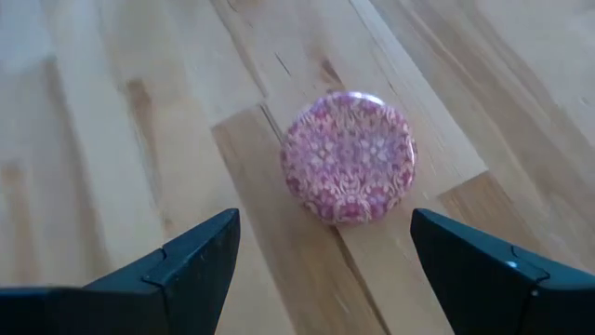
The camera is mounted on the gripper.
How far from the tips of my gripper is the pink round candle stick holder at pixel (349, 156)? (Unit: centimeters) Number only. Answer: 3.7
